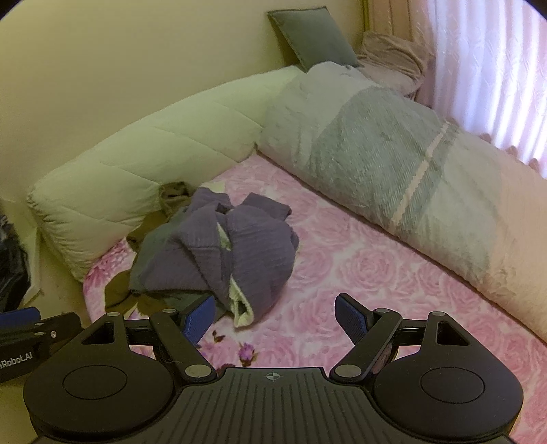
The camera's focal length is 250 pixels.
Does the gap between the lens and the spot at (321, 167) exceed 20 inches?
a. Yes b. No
a. Yes
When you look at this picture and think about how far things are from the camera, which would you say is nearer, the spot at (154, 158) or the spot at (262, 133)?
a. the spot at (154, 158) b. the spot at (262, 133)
a. the spot at (154, 158)
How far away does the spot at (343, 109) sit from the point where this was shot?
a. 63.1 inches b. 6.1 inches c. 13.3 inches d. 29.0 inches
d. 29.0 inches
